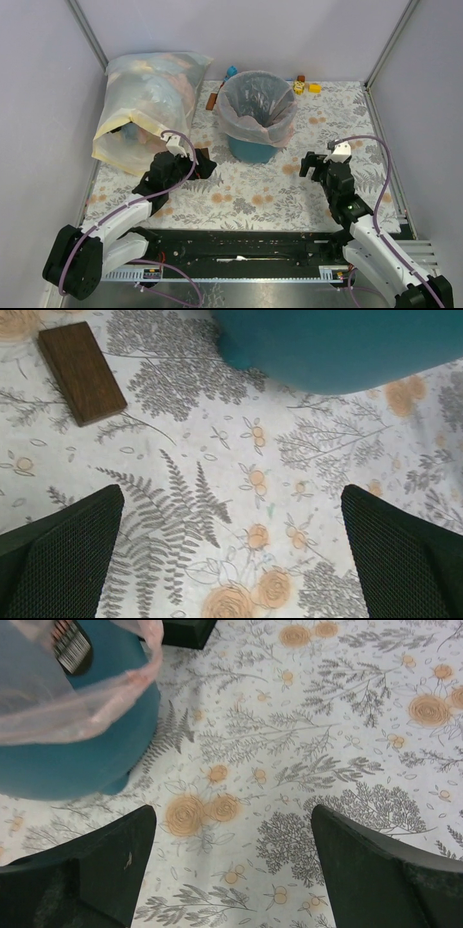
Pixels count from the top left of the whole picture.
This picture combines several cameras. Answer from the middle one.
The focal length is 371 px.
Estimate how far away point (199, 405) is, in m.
0.274
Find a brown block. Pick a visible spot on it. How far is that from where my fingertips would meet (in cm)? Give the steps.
Where the fingertips would meet: pixel (233, 489), depth ≈ 14.9 cm
Brown block: pixel (80, 373), depth ≈ 22.0 cm
Forward = object depth - fingertip depth = 22.0 - 14.9 = 7.1 cm
Right of the fingertips ≈ -9.2 cm
Down from the fingertips ≈ -6.0 cm
Total distance = √(forward² + right² + down²) = √(7.1² + (-9.2)² + (-6.0)²) = 13.1 cm
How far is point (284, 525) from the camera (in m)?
0.288
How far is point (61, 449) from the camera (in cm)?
21.9
